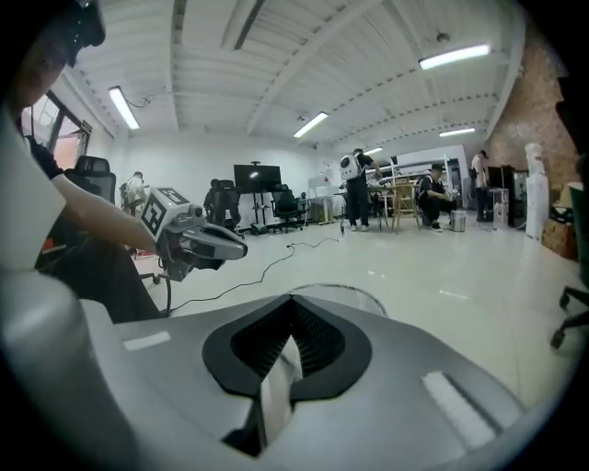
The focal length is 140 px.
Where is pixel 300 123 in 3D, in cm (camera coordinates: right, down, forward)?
(19.0, -303.0, 334.9)

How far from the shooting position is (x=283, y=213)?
3.066 metres

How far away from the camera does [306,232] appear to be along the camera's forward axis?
2.851 meters

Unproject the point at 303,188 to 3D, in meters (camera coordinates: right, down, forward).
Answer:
(0.316, -1.424, 4.497)

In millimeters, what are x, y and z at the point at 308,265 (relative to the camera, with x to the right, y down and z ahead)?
(127, 294, 1151)

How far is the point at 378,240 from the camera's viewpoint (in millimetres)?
1614

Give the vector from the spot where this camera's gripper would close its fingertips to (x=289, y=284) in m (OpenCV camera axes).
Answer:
(-0.021, 0.299, 0.762)

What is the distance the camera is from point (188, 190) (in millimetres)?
2742

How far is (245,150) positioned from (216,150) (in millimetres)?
776

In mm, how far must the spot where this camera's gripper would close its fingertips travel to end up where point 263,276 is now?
989

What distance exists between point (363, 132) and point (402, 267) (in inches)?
185.30

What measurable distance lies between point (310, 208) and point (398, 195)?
115.61 inches

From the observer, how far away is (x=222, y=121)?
2.758 m

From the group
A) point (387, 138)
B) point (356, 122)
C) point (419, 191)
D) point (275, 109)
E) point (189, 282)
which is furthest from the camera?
point (387, 138)

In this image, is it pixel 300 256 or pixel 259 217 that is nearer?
pixel 300 256

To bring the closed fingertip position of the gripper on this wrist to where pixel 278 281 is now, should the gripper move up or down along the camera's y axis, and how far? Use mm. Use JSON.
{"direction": "down", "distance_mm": 300}

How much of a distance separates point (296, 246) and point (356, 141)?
4.865 metres

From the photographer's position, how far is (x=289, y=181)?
4.214 metres

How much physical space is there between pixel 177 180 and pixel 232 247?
12.236 feet

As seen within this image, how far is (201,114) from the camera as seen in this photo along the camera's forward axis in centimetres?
226.7

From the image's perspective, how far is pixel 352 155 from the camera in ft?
6.844

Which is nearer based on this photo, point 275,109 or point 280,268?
point 280,268

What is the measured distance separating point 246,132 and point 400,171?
18.454 ft

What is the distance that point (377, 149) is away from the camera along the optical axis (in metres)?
4.170

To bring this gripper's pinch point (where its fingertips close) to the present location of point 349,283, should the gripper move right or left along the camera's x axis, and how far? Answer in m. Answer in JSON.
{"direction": "right", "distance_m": 0.349}

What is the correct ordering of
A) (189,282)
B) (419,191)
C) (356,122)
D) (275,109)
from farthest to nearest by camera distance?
(356,122)
(275,109)
(419,191)
(189,282)

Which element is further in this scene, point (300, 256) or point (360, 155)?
point (360, 155)
